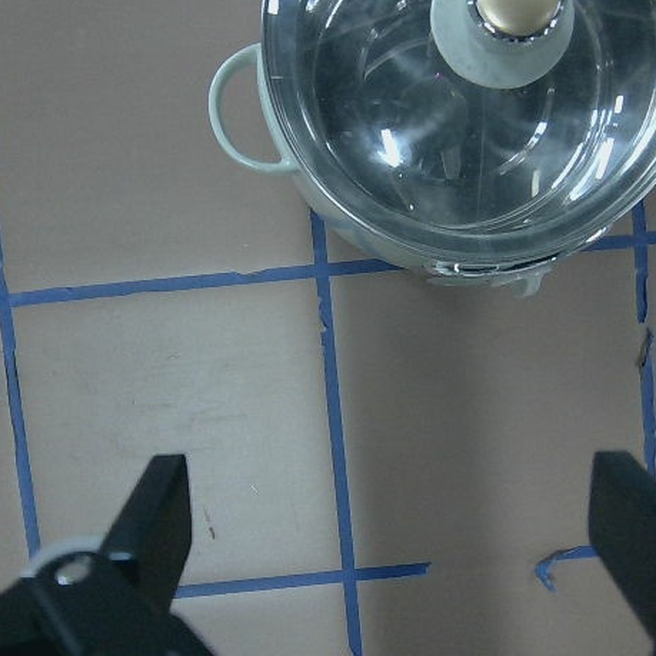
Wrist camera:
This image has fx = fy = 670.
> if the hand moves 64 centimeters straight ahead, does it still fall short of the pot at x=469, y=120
No.
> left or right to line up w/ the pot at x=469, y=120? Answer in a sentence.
To center on the pot at x=469, y=120, the arm must translate right.
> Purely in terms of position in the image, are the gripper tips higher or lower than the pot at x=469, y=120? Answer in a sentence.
The gripper tips are lower in the image.
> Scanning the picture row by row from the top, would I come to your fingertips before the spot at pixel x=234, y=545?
Yes.
